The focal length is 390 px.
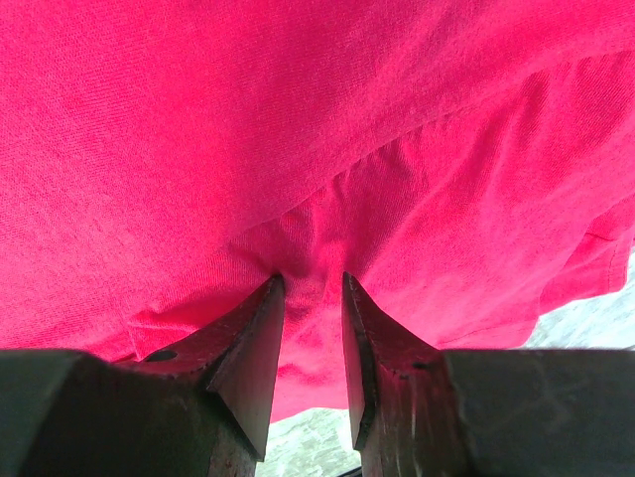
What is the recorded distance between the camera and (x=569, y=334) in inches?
11.54

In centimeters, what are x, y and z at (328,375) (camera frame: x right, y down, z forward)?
(0.2, 6.7, 18.8)

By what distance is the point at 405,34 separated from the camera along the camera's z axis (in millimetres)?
93

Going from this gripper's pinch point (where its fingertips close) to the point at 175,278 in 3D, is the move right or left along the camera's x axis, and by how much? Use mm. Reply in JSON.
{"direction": "left", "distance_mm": 43}

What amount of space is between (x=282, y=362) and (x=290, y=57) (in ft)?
0.41

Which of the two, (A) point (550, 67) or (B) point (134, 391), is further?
(A) point (550, 67)

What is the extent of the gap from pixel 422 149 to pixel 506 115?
0.098 ft

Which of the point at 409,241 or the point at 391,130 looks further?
the point at 409,241

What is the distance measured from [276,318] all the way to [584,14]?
0.404 ft

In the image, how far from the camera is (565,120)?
131 mm

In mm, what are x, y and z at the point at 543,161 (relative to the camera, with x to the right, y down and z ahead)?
(78, -27, 139)

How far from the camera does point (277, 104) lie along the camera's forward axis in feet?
0.32

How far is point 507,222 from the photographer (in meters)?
0.16

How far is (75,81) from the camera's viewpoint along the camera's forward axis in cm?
8.3

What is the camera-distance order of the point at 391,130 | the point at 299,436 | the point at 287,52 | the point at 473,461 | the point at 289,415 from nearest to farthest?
the point at 473,461 < the point at 287,52 < the point at 391,130 < the point at 289,415 < the point at 299,436

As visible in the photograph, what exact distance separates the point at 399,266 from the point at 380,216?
0.098 feet

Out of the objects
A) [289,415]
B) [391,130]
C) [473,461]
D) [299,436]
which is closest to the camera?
[473,461]

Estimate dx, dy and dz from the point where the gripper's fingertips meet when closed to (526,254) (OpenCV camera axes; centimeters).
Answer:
(9.7, -1.0, 2.7)

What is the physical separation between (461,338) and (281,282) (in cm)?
13.2

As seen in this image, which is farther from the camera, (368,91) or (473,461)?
(368,91)

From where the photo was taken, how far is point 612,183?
157 mm

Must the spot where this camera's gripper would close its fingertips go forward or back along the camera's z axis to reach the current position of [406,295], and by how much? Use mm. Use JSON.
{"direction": "forward", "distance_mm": 19}

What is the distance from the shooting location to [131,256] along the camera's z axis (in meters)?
0.12

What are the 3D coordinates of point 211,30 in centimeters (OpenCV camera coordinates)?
(-2.4, -4.4, 8.3)

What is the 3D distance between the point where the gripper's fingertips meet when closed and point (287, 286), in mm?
11

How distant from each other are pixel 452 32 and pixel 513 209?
80 mm

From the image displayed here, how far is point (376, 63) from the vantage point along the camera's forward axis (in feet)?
0.31
